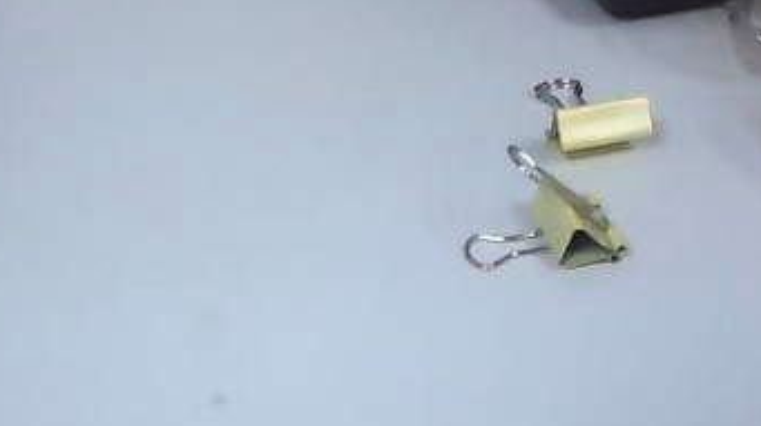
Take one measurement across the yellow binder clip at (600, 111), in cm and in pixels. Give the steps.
Real span ≈ 2.7 cm
Endpoints: (551, 119), (648, 104)
Span in the image = √((648 − 551)² + (119 − 104)²) = 98 px
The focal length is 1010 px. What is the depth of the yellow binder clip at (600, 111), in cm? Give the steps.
Depth = focal length × real span ÷ span in the image = 1010 × 2.7 ÷ 98 = 27.8 cm
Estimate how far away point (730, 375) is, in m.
0.217
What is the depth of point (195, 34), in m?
0.389
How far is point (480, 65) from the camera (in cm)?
34.0
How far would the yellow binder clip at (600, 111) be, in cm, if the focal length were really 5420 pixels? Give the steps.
Depth = focal length × real span ÷ span in the image = 5420 × 2.7 ÷ 98 = 149.3 cm
